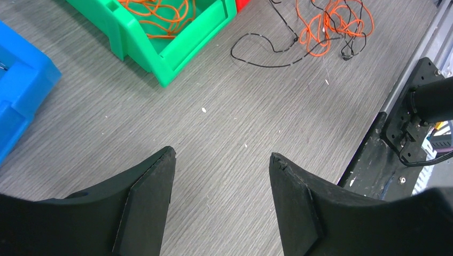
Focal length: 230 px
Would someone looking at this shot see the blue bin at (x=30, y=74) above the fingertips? Yes.
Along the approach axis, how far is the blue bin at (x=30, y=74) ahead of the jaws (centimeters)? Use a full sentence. The fingertips would come level with the blue bin at (x=30, y=74) after a forward move of 4.6 cm.
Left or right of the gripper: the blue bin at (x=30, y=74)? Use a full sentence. To grasp the blue bin at (x=30, y=74), the jaws have to slide left.
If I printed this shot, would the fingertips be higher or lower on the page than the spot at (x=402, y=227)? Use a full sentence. The fingertips are higher in the shot.
